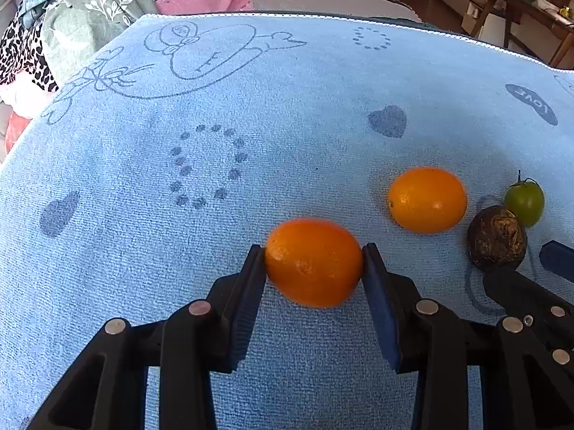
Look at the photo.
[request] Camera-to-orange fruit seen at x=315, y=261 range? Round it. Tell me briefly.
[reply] Looks like 11 centimeters.
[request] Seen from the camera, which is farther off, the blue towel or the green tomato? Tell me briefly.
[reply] The blue towel.
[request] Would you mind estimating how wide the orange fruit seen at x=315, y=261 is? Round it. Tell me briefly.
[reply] It measures about 4 centimeters.
